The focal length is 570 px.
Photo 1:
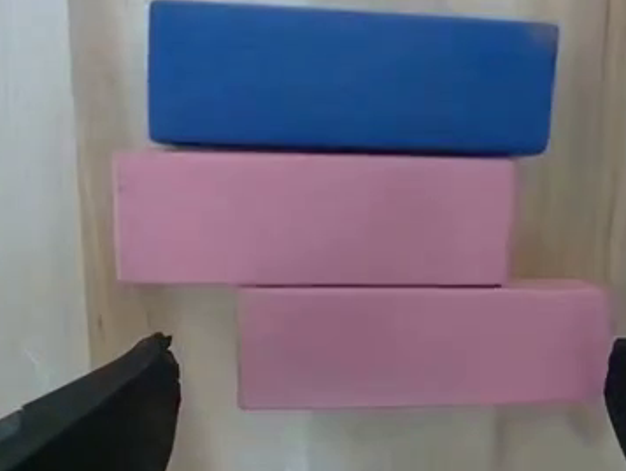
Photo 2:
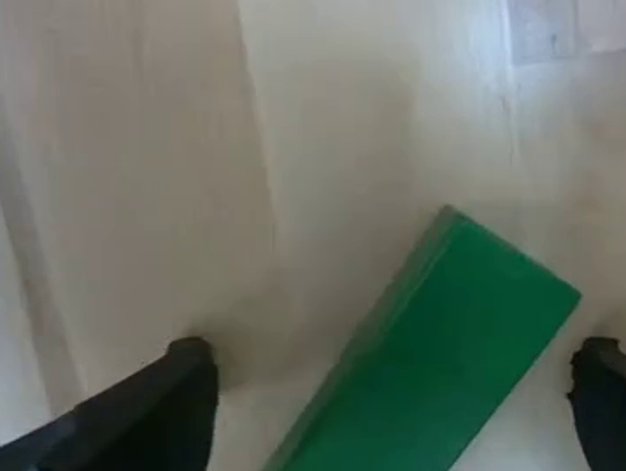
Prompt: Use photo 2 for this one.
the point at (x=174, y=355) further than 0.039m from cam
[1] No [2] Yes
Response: [2]

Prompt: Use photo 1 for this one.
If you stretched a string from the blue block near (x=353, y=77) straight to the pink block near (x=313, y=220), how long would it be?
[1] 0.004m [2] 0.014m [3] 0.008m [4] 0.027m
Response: [4]

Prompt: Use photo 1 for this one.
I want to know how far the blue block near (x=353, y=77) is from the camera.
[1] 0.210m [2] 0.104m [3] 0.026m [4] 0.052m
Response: [2]

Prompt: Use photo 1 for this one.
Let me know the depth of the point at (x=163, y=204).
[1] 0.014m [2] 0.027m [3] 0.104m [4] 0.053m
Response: [3]

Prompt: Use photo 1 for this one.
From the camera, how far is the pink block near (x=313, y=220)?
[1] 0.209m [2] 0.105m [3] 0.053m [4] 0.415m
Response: [2]

